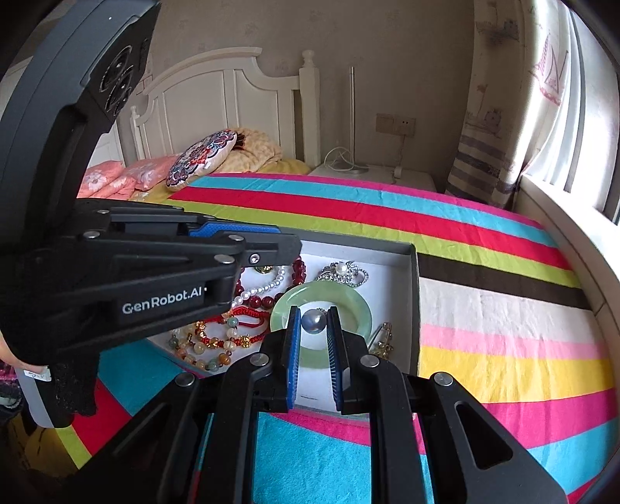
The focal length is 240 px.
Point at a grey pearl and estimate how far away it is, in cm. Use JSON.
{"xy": [313, 322], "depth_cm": 12.4}
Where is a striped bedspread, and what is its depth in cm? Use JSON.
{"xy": [503, 349], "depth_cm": 15.3}
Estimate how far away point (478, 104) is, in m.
0.503
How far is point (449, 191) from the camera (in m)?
0.719
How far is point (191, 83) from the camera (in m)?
1.004
